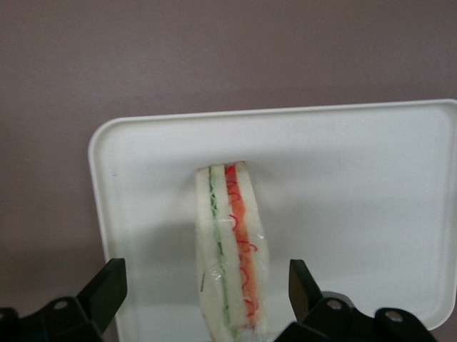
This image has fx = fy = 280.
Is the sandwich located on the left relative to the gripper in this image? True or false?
false

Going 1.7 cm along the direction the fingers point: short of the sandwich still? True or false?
true

